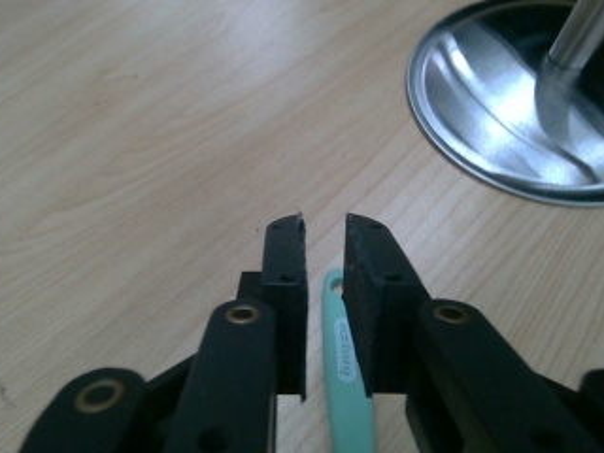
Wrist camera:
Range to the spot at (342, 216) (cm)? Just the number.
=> 19.7
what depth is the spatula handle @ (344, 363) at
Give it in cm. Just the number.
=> 15.8
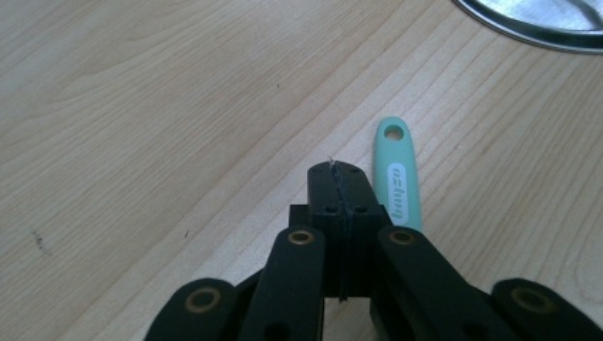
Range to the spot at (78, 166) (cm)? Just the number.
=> 14.9
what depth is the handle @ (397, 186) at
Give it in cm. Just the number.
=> 12.2
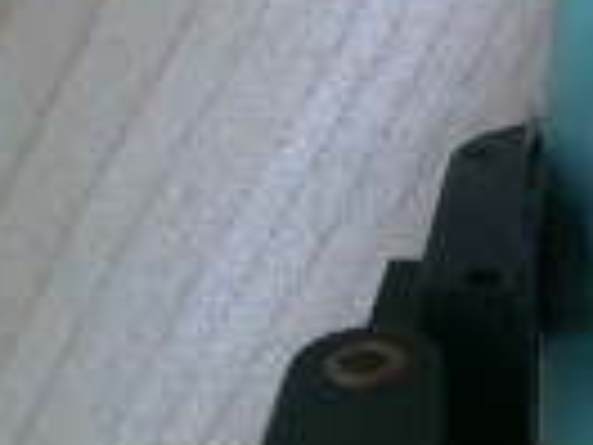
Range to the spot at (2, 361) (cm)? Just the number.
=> 12.7
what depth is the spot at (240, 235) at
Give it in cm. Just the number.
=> 11.8
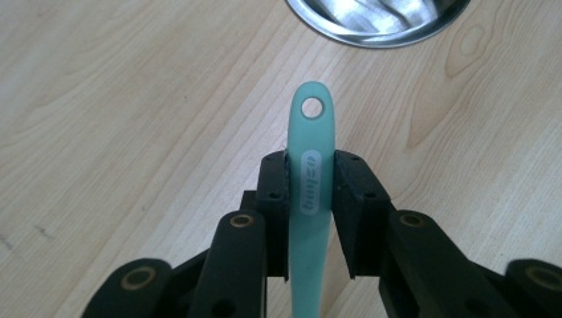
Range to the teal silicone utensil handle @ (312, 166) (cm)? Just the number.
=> 10.6
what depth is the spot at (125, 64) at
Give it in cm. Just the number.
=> 20.8
